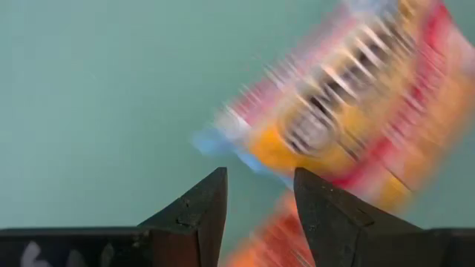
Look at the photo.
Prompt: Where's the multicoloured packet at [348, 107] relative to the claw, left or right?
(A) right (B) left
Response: A

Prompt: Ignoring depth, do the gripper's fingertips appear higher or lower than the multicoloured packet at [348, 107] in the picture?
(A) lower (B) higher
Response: A

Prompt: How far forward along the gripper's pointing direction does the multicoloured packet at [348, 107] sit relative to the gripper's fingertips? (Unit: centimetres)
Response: 0.6 centimetres

